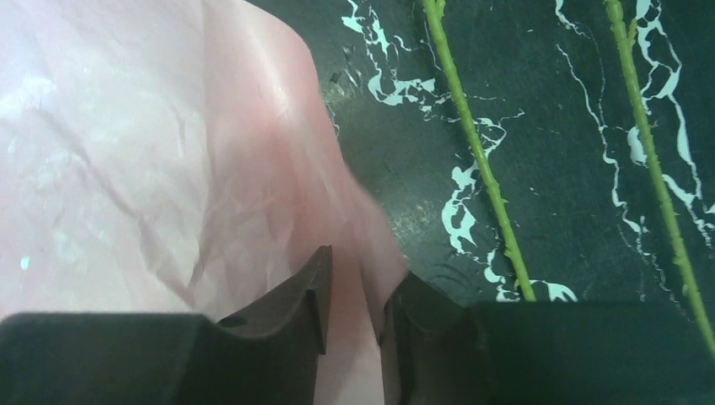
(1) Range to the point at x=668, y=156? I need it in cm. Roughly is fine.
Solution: 19 cm
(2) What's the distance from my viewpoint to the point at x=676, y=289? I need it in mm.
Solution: 207 mm
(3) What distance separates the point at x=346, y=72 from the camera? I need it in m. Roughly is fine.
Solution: 0.16 m
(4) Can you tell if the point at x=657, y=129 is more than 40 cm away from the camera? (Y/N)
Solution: N
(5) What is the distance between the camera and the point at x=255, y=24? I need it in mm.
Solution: 151 mm
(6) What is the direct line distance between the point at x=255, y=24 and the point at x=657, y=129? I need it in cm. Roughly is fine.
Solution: 21 cm
